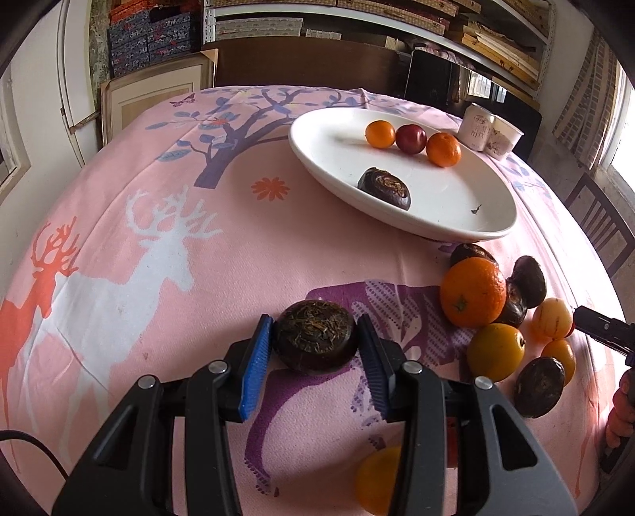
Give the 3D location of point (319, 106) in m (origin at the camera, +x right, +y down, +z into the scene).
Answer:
(0.009, -0.270, 0.368)

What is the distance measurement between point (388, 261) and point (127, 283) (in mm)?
181

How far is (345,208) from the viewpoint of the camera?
194mm

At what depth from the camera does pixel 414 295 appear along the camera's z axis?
0.494ft

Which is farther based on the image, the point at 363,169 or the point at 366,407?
the point at 363,169

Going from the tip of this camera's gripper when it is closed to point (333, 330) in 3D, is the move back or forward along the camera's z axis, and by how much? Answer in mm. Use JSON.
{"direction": "back", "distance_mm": 24}

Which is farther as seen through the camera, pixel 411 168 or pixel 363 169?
pixel 411 168

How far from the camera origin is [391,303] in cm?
14.6

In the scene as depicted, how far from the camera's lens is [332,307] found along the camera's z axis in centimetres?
11.7

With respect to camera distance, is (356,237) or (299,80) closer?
(356,237)

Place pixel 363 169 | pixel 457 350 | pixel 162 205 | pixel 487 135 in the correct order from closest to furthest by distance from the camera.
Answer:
pixel 457 350, pixel 162 205, pixel 363 169, pixel 487 135

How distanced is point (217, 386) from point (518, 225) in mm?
341

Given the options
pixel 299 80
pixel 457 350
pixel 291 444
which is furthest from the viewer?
pixel 299 80

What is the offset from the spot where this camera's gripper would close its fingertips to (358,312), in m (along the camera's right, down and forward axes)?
(0.026, -0.004, 0.009)

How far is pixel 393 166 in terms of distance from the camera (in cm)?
24.3

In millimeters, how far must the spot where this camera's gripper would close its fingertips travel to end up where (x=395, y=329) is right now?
49

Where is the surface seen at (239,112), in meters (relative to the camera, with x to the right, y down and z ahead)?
(-0.117, -0.233, 0.321)

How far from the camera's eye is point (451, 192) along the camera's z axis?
0.227 meters

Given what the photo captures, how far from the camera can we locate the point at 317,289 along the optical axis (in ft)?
0.479

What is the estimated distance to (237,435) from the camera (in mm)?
90

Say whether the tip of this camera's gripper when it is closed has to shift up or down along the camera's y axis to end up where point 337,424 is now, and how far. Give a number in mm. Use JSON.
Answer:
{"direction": "down", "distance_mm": 45}

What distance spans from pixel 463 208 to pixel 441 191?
30 mm

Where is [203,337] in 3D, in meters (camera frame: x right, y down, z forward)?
(-0.060, 0.042, 0.118)

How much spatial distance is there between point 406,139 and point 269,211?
19.6 cm

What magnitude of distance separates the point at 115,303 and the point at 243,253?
0.096 metres

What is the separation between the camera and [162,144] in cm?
24.5

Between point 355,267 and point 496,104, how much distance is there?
2.356 metres
